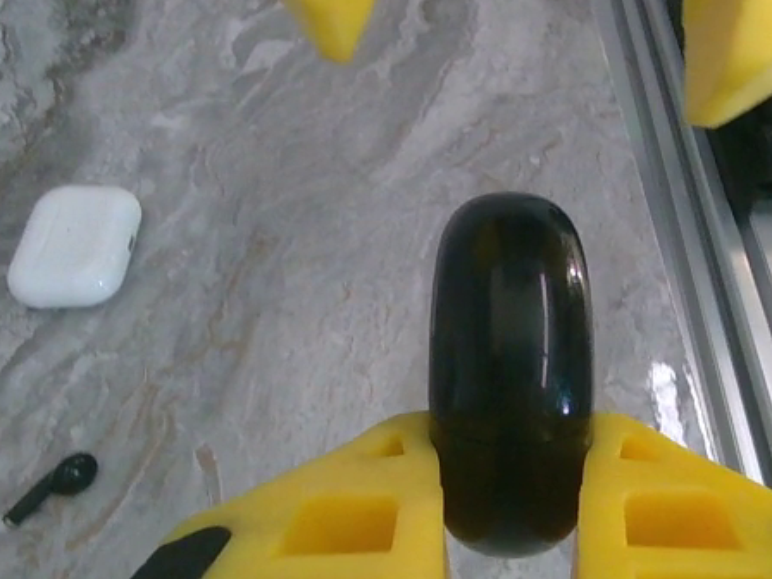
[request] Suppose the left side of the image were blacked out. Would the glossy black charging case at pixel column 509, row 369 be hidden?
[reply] no
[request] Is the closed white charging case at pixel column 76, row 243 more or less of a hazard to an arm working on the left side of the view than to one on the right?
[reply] more
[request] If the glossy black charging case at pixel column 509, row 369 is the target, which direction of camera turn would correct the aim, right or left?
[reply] right
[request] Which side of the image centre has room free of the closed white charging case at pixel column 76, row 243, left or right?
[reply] right
